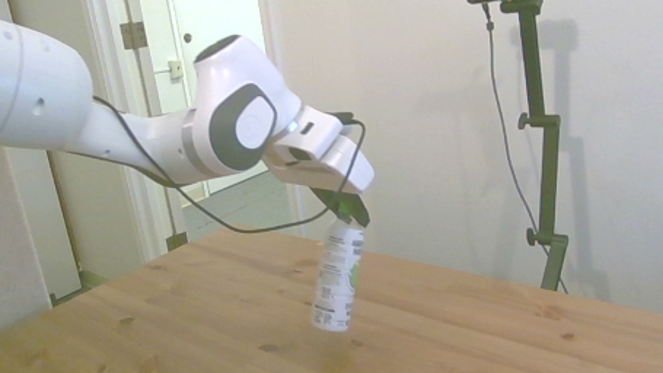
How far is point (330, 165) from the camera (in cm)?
73.1
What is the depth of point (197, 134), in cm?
66.0
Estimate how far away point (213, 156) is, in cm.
65.7
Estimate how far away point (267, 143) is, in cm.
68.6
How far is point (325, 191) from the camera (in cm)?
86.0
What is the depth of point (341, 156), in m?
0.74
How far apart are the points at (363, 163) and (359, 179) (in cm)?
2.2
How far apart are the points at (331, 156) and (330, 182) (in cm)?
6.8
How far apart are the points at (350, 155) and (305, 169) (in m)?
0.09
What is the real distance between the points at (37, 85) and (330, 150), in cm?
36.2
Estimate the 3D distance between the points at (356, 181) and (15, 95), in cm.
41.1
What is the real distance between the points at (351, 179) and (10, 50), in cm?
41.8
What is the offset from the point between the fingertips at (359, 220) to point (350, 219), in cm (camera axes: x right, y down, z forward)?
-1.3, -0.2, 0.6
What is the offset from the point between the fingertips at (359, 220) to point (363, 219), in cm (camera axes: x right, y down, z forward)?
0.5, -0.5, -2.3
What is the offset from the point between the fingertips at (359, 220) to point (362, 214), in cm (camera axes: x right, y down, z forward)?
0.2, -1.2, -2.7
